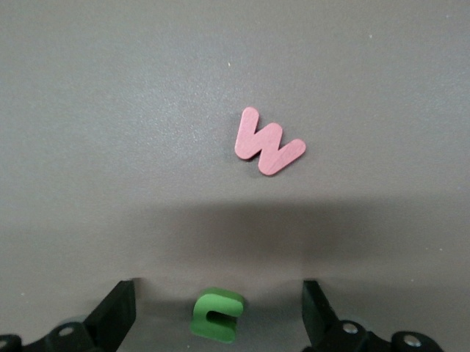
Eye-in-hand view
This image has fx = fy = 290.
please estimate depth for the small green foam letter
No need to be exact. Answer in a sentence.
The small green foam letter has a depth from the camera of 14cm.

